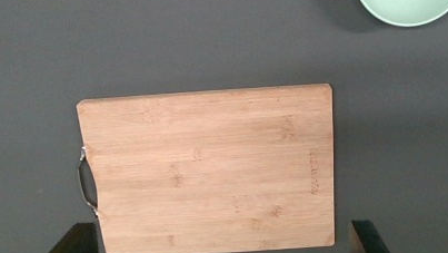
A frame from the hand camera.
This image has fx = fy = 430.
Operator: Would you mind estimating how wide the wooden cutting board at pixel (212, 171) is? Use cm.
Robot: About 32.3 cm
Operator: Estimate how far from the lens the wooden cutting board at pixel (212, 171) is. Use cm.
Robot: About 58.1 cm
